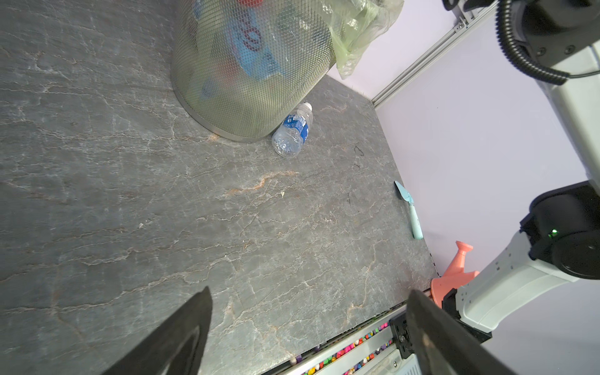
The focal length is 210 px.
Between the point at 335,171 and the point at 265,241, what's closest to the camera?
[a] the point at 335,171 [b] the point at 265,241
b
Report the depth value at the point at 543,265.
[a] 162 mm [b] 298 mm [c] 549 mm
b
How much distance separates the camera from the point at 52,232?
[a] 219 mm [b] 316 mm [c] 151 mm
a
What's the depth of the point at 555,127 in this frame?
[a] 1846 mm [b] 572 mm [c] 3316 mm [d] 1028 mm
b
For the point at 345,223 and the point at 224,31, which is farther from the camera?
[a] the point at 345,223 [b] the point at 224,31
a
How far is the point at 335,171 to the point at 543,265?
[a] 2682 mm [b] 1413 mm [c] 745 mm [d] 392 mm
d
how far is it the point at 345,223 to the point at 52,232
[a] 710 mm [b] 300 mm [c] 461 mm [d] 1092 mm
c
